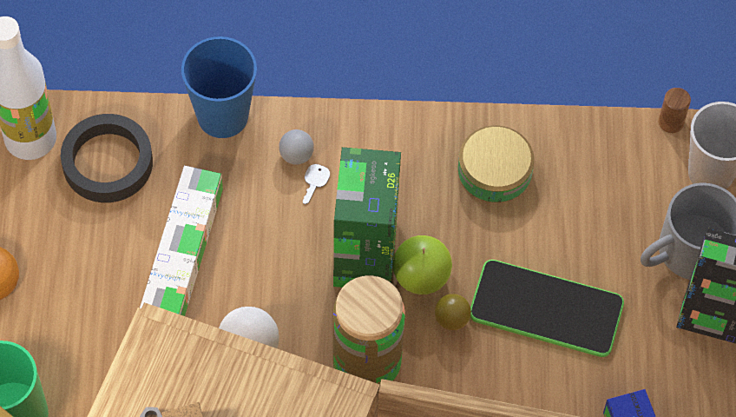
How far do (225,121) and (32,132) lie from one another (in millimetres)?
215

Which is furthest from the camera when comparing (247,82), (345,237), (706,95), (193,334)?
(706,95)

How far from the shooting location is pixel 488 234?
2.464m

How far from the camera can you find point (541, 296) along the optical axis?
242.0cm

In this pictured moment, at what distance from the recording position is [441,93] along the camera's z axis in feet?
11.035

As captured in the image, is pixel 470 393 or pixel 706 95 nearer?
pixel 470 393

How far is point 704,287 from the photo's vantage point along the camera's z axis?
7.595 feet

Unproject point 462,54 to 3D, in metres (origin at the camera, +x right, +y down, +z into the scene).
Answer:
(0.146, -0.239, 3.397)

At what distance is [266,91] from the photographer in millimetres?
3360

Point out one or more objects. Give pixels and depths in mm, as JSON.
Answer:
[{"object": "ball", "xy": [452, 312], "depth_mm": 2376}, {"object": "bottle", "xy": [23, 97], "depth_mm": 2379}]

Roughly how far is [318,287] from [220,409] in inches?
12.91

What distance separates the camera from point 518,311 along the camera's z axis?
2411 millimetres

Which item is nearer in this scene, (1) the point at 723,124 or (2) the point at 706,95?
(1) the point at 723,124

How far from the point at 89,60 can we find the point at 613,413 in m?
1.338

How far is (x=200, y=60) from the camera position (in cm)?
247.2

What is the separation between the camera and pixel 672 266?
7.997 ft

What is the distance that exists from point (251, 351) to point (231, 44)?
442 millimetres

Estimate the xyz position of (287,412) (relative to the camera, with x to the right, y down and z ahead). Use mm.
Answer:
(-78, 198, 2133)
